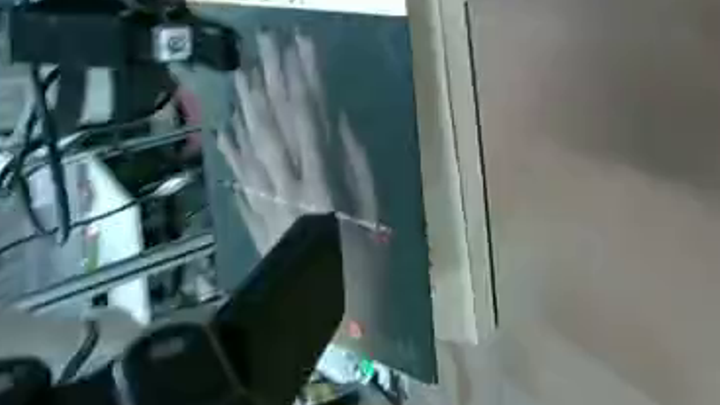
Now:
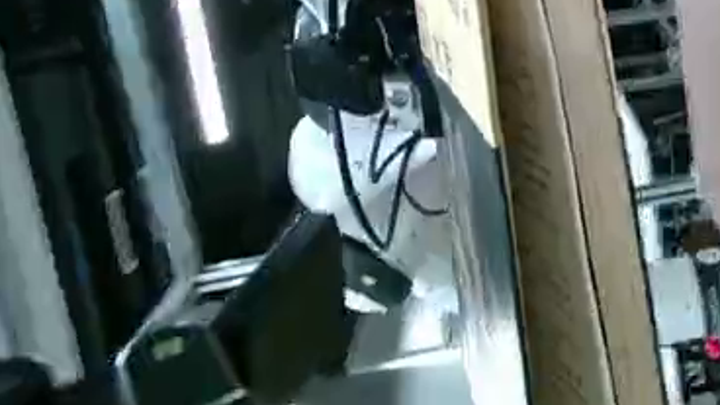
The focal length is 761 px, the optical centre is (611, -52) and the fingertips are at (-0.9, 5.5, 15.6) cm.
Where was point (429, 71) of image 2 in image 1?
[212, 14]
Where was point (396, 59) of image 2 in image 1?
[160, 12]
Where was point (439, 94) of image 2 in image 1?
[242, 27]
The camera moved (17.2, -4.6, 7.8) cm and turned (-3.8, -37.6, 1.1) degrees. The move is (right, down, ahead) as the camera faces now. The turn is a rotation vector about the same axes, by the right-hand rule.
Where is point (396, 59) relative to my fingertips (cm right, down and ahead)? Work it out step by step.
In image 1: (160, 12)
Lens distortion: small
Without the rotation = (160, 12) rotated by (3.8, 37.6, -1.1) degrees = (705, -43)
Parallax in x = 705 - 396 = 309 px
Pixels from centre = 705 - 611 = 94 px
Depth = (focal length * move right - pixels from centre * move ahead) / parallax = (761 * 17.2 - 94 * 7.8) / 309 = (13089.2 - 733.2) / 309 = 12356 / 309 = 40.0 cm
Right of the camera = (x - centre x) * depth / focal length = (396 - 611) * 40.0 / 761 = -11.3 cm
Down from the camera = (y - centre y) * depth / focal length = (59 - (-52)) * 40.0 / 761 = 5.8 cm
Offset = (right, down, depth) - fingertips = (-11.3, 5.8, 40.0) - (-0.9, 5.5, 15.6) = (-10.4, 0.3, 24.4) cm
If I closed now, would that point be between the fingertips? no
